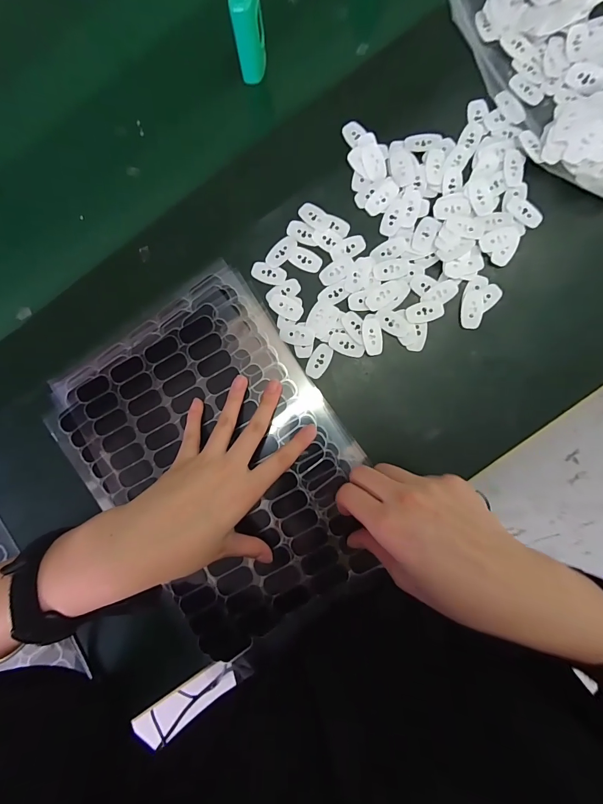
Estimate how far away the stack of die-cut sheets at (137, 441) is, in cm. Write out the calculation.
Opposite edges: (142, 314), (335, 596)
Real size: about 29.0 cm
Size in pixels = sqrt((335 - 142)^2 + (596 - 314)^2) = 342 px
Focal length: about 360 px
Depth = focal length * real size / size in pixels = 360 * 29.0 / 342 = 30.5 cm
